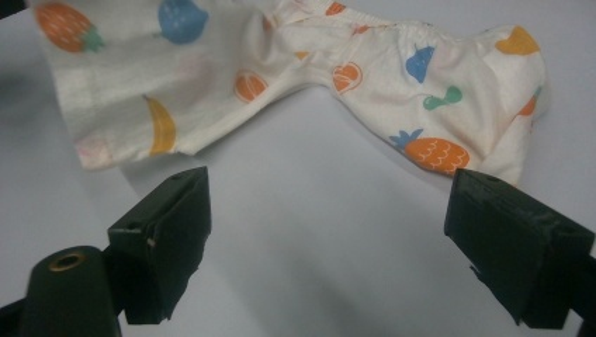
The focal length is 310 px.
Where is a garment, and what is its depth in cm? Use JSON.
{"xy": [295, 77], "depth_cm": 23.8}
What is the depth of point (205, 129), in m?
0.224
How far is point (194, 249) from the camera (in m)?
0.081
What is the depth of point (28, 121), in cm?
26.5
